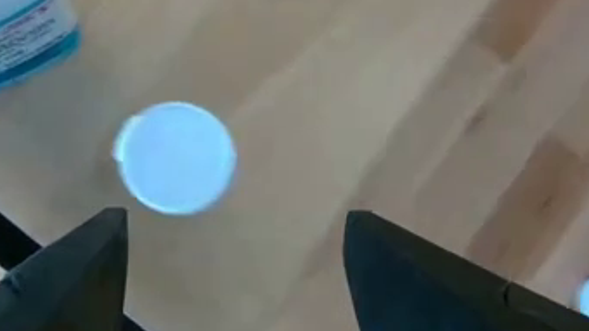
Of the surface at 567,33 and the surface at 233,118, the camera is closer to the surface at 233,118.
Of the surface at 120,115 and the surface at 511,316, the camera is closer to the surface at 511,316.
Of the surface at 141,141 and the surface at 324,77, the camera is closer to the surface at 141,141.
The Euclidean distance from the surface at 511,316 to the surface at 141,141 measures 9 centimetres.
